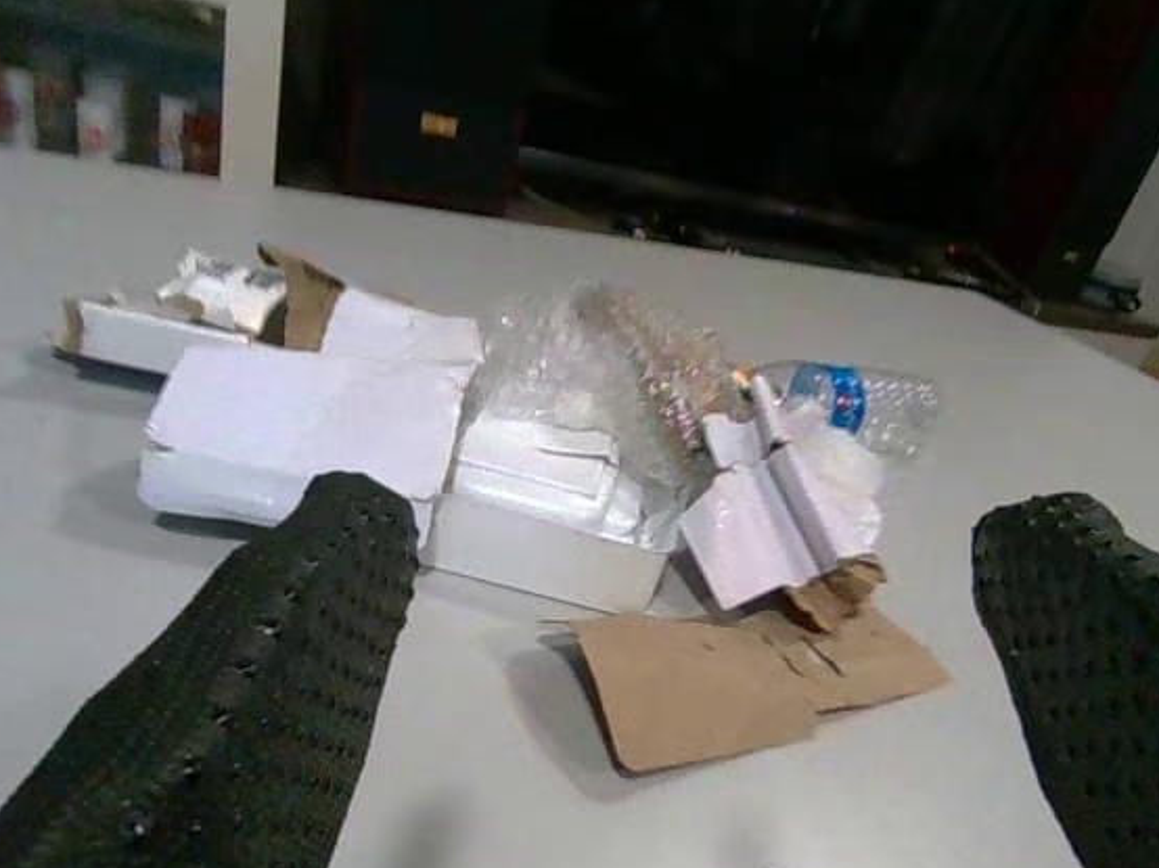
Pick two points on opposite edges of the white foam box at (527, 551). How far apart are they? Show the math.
True span ~ 8.2 cm
Edge pixels: (432, 535), (659, 575)
Span in pixels = sqrt((659 - 432)**2 + (575 - 535)**2) = 230 px
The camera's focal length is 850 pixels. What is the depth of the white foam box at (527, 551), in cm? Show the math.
Depth = focal length * true span / span in pixels = 850 * 8.2 / 230 = 30.3 cm
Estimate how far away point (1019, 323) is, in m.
1.014
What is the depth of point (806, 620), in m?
0.328
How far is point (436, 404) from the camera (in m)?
0.312
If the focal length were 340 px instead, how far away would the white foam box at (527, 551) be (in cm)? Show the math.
Depth = focal length * true span / span in pixels = 340 * 8.2 / 230 = 12.1 cm
